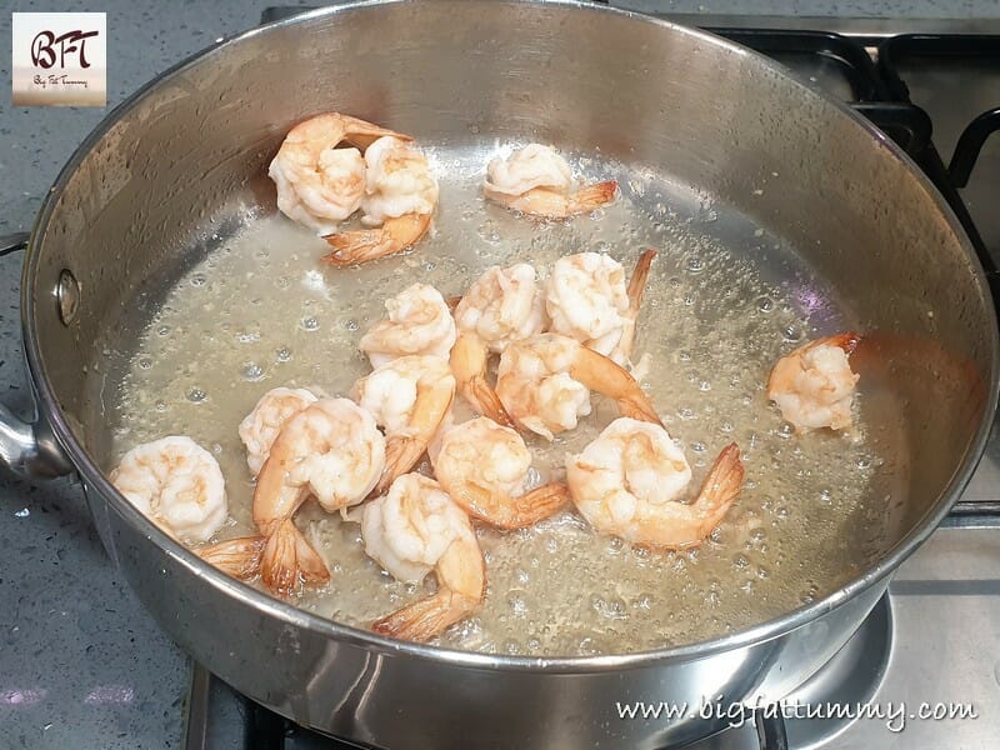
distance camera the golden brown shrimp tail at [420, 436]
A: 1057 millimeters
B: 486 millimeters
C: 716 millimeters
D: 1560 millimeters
B
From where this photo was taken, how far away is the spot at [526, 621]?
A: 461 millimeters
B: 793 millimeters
A
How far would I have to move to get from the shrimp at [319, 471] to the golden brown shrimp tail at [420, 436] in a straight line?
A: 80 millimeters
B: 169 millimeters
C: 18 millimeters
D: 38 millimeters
D
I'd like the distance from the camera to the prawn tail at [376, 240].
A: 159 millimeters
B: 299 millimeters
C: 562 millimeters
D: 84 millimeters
C
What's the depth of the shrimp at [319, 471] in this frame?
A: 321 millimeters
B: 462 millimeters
B
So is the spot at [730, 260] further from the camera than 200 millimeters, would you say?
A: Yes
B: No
A
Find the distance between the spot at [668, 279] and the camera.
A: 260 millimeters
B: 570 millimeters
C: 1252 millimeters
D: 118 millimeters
B
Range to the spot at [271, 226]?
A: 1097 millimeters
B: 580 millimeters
B
